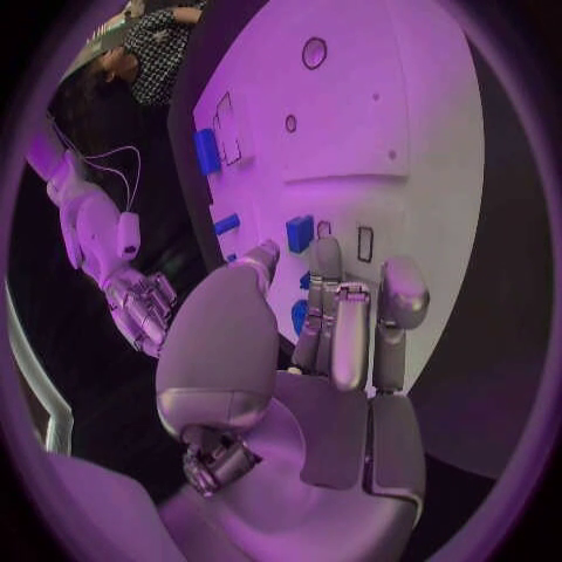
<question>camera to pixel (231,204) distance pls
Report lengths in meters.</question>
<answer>0.240 meters</answer>
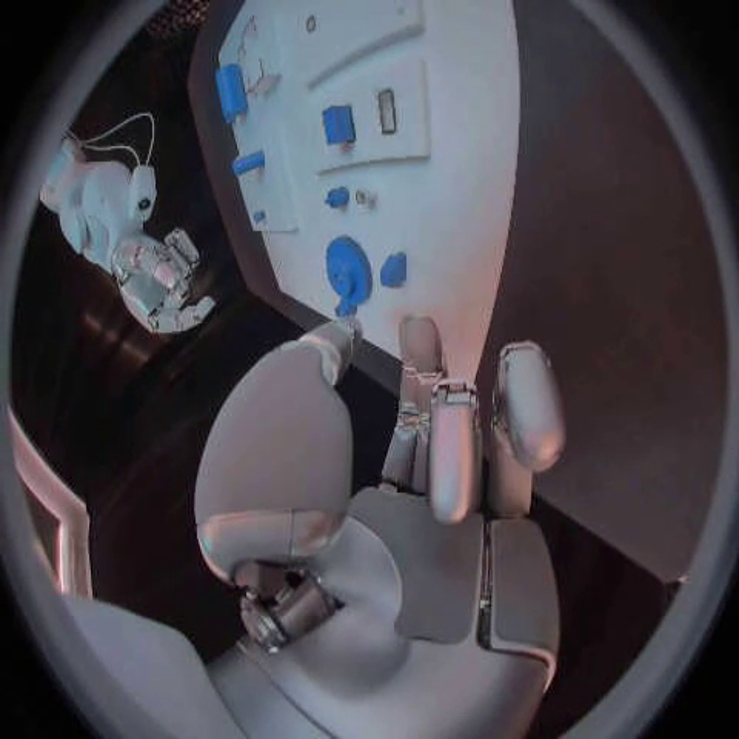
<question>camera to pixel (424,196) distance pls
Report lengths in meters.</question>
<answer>0.123 meters</answer>
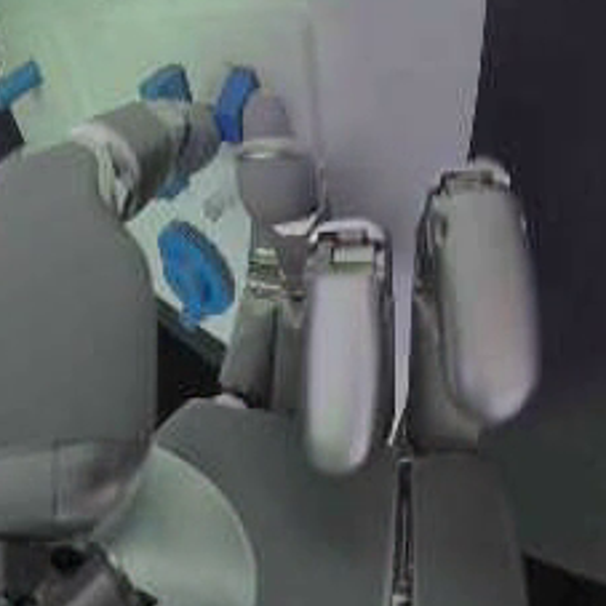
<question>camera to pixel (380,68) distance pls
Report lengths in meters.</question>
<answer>0.102 meters</answer>
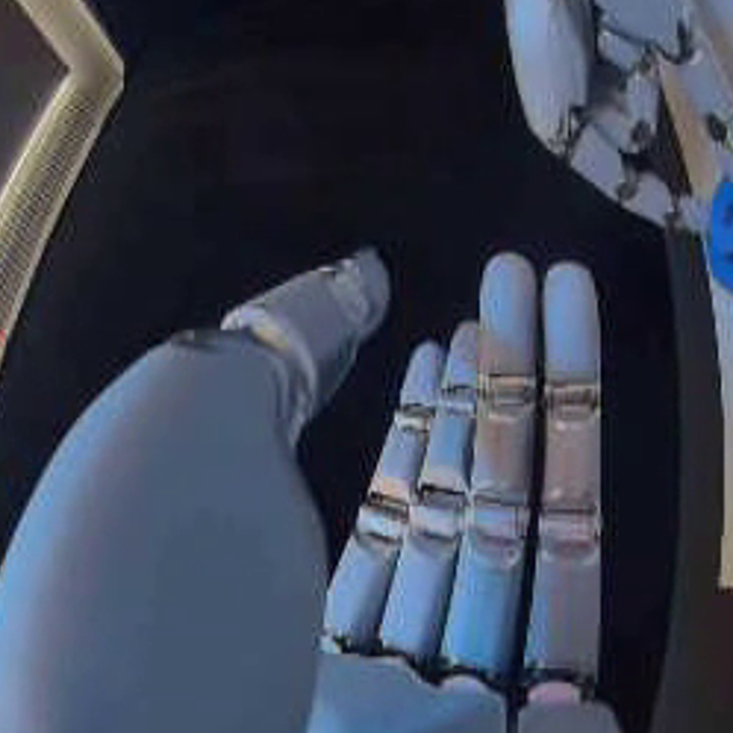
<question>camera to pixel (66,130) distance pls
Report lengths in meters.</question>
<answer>1.184 meters</answer>
